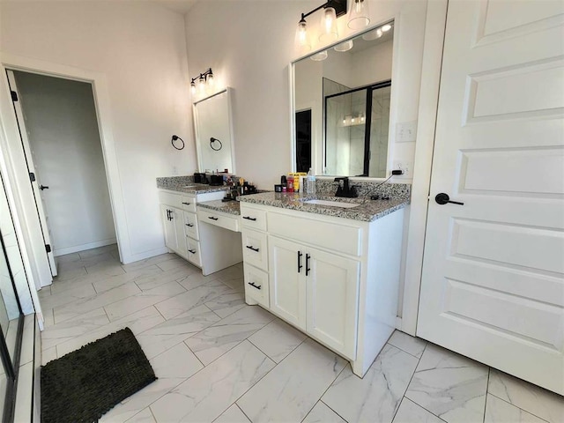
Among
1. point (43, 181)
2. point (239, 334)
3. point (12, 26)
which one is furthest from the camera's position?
point (43, 181)

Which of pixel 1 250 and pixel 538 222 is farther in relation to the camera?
pixel 1 250

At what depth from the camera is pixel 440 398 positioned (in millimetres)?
1238

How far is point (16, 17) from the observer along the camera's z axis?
2.15 m

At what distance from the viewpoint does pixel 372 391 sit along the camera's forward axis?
4.22ft

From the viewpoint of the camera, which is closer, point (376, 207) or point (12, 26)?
point (376, 207)

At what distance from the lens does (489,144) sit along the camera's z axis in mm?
1222

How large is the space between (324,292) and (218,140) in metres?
2.28

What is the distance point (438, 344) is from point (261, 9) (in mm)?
2926

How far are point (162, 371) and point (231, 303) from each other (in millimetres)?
710

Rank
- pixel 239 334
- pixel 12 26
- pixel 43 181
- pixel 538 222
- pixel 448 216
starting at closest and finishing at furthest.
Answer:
pixel 538 222, pixel 448 216, pixel 239 334, pixel 12 26, pixel 43 181

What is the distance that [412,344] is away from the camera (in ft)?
5.26

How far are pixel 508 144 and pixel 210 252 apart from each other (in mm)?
2422

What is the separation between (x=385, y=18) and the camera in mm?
1491

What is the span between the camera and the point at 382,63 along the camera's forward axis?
1.59 metres

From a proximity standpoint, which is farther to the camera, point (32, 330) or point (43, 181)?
point (43, 181)

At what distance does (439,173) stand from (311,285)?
0.97 meters

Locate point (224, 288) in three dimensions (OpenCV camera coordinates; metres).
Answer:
(-0.54, 0.72, 2.33)

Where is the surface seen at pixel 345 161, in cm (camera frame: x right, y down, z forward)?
(48, -37, 187)

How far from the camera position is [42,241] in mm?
2510

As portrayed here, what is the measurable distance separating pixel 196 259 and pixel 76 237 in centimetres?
213

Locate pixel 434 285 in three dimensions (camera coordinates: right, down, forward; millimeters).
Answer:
(921, 451, 1506)

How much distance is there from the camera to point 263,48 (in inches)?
89.0
